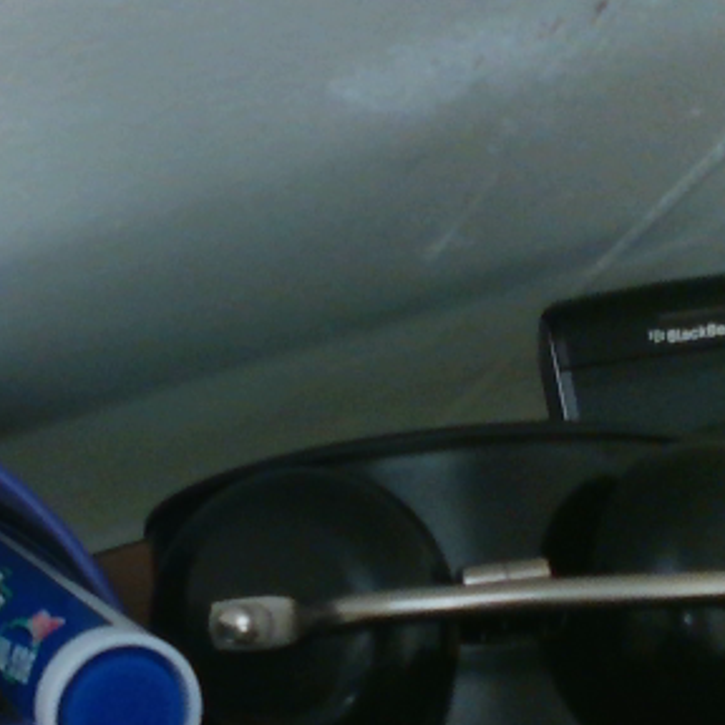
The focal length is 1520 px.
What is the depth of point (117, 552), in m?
0.30
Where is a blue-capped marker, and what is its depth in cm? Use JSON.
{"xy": [106, 691], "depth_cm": 16.5}
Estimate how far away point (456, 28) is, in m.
0.18
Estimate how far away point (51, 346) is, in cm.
26.3
